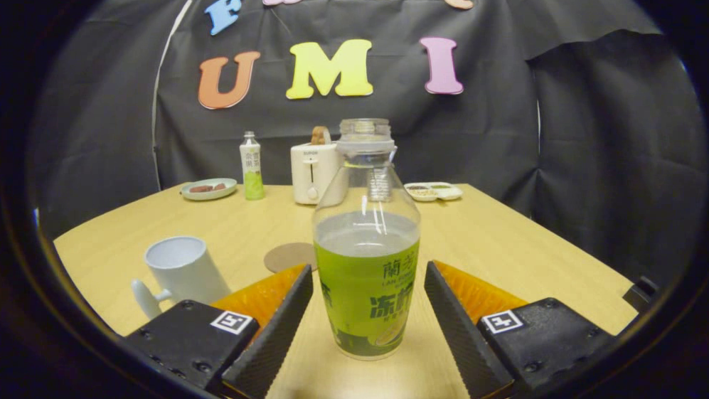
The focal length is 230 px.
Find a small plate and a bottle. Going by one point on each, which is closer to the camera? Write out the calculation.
Small plate: at (203, 195), depth ≈ 57.3 cm
Bottle: at (367, 215), depth ≈ 10.6 cm
Compare the depths: 10.6 < 57.3
Closer: bottle
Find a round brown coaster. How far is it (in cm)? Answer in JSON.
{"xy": [288, 254], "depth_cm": 31.4}
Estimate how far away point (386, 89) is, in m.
0.807
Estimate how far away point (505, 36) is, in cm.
68.6
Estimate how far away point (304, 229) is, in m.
0.423
